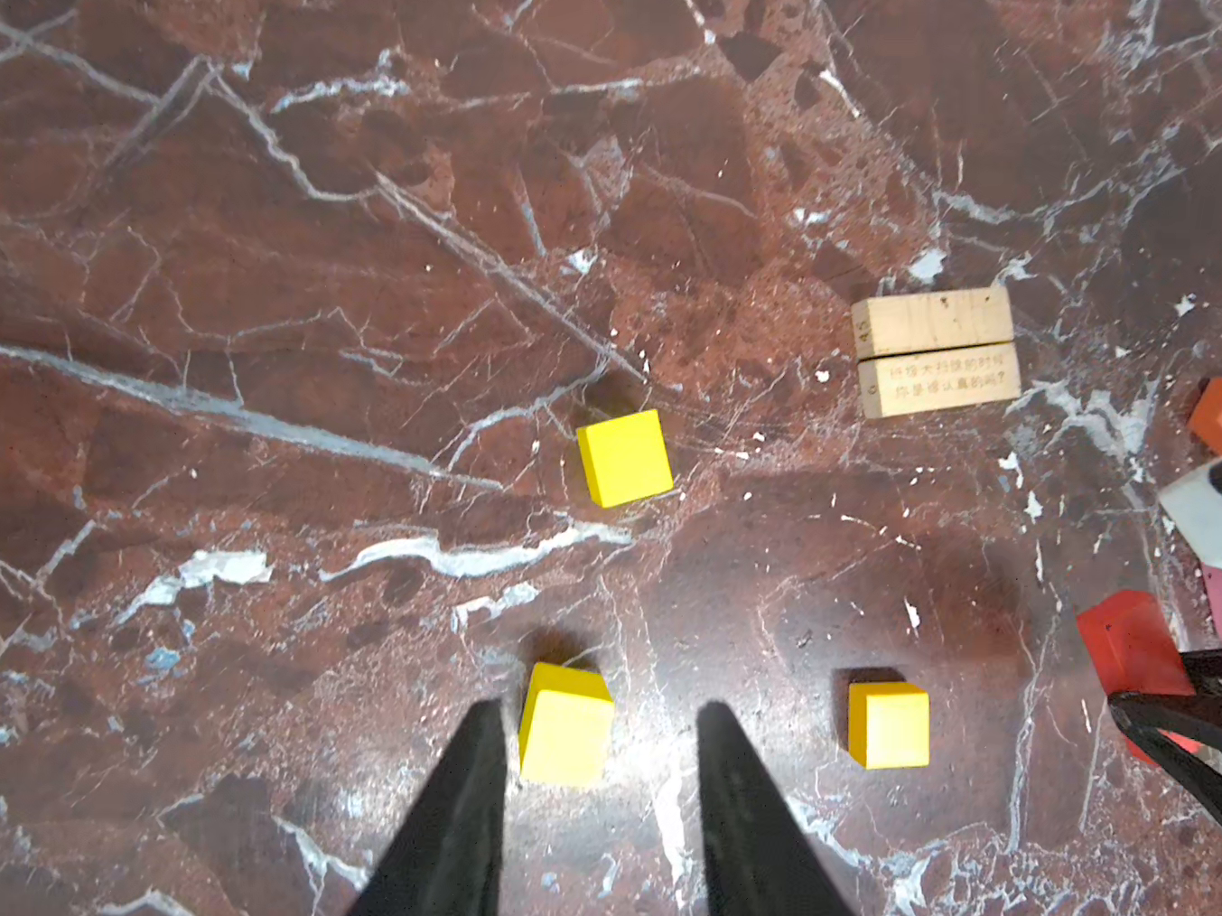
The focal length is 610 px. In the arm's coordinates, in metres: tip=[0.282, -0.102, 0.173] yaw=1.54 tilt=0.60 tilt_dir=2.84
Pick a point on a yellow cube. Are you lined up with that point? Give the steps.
Yellow cube: pixel (561, 726)
Spot straight below the gripper: (530, 570)
Offset right in the picture ≈ 0.010 m
Offset up in the picture ≈ -0.050 m
Picture right, in the arm's axes = (cos(yaw), sin(yaw)) = (cos(1.54), sin(1.54)) = (0.031, 1.000)
Picture up, in the arm's axes = (-sin(yaw), cos(yaw)) = (-1.000, 0.031)
Move = offset right × picture right + offset up × picture up = 0.010 × (0.031, 1.000) + (-0.050) × (-1.000, 0.031) = (0.050, 0.008) m
Target = tip + move = (0.282, -0.102) + (0.050, 0.008) = (0.332, -0.094) m
Length of the move = √(0.050² + 0.008²) = 0.051 m
Lined up (within 0.02 m)? 0.051 ≥ 0.02, so no
